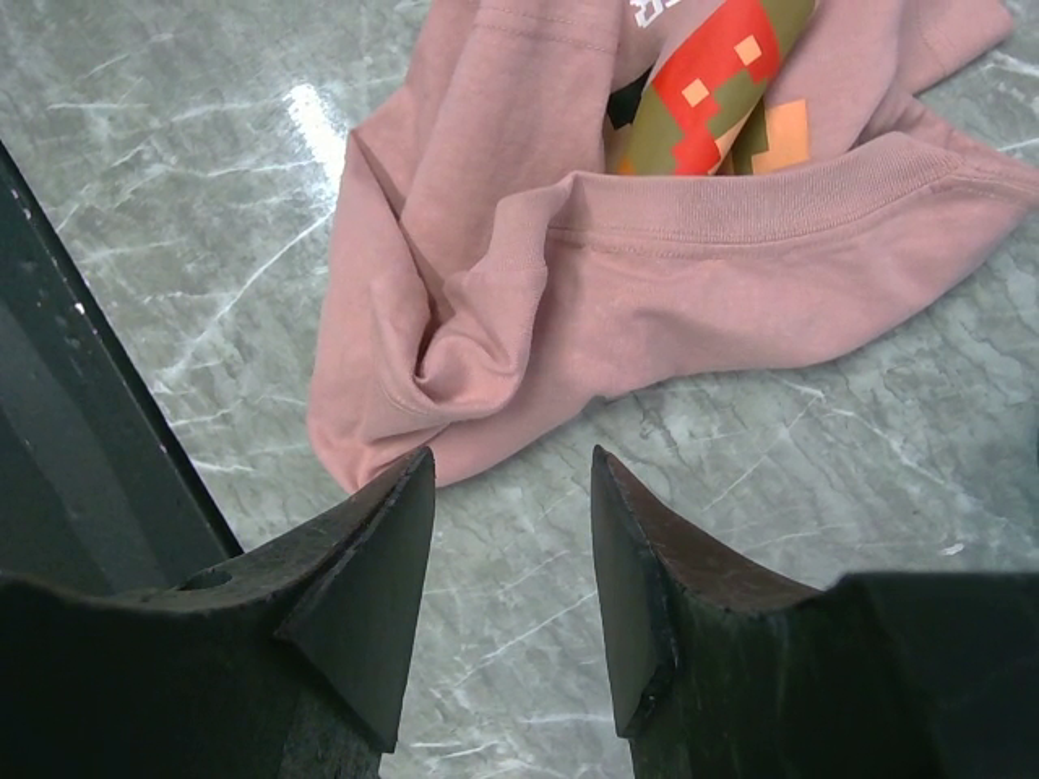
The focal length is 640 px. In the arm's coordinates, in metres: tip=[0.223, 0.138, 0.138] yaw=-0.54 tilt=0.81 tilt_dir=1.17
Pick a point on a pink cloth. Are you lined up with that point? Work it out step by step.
Pink cloth: at (513, 284)
Where the gripper would land if lowered vertically: (556, 416)
Gap right in the image ~ -0.010 m
Gap up in the image ~ 0.048 m
Image right, in the arm's axes = (cos(yaw), sin(yaw)) = (cos(-0.54), sin(-0.54)) = (0.858, -0.514)
Image up, in the arm's axes = (-sin(yaw), cos(yaw)) = (0.514, 0.858)
Move = gap right * image right + gap up * image up = -0.010 * (0.858, -0.514) + 0.048 * (0.514, 0.858) = (0.016, 0.046) m
New position = tip + move = (0.223, 0.138) + (0.016, 0.046) = (0.239, 0.184) m
Distance to move = sqrt(0.016**2 + 0.046**2) = 0.049 m
Lined up (within 0.02 m)? 0.049 >= 0.02, so no
